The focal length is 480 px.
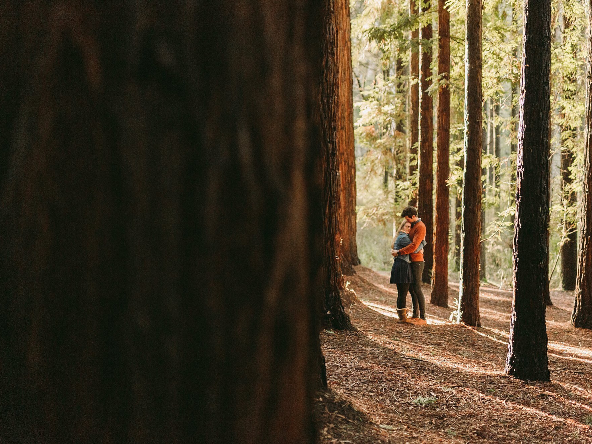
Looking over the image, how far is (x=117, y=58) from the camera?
1.19 m

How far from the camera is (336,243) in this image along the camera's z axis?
306 inches

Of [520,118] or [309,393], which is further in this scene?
[520,118]

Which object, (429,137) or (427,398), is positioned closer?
(427,398)

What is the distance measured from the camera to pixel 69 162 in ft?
3.95

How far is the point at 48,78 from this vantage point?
120 centimetres

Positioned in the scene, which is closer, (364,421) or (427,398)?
(364,421)

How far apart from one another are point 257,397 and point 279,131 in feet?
2.24

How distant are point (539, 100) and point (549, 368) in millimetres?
4104

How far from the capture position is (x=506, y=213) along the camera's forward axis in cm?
1280

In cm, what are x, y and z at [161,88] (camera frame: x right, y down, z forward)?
(-33, -32, 118)

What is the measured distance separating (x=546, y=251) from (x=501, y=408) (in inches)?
88.9

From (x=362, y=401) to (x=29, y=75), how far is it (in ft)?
14.4

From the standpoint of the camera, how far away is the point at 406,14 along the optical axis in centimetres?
1605

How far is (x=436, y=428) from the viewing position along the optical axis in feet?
15.3

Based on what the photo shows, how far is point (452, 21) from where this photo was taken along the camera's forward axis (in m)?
16.1

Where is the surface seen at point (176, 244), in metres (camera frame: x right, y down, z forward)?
(-0.29, 0.05, 1.17)

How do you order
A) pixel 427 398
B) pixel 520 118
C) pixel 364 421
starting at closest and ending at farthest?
pixel 364 421 < pixel 427 398 < pixel 520 118

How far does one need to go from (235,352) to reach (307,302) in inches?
9.5

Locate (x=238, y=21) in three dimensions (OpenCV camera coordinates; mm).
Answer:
(-143, -500, 1208)

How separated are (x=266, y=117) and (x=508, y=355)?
654cm

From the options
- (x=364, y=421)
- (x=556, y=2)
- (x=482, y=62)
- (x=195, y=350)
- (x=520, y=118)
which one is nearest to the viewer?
(x=195, y=350)

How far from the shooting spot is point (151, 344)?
117 cm
